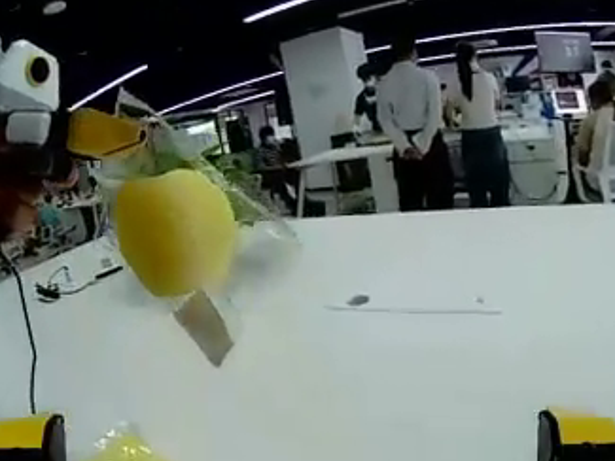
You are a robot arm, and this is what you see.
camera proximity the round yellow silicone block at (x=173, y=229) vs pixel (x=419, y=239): round yellow silicone block at (x=173, y=229)
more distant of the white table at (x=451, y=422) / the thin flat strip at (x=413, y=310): thin flat strip
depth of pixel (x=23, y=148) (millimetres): 221
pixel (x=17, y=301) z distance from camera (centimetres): 108.7
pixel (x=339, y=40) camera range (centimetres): 554.0
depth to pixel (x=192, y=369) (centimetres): 56.8
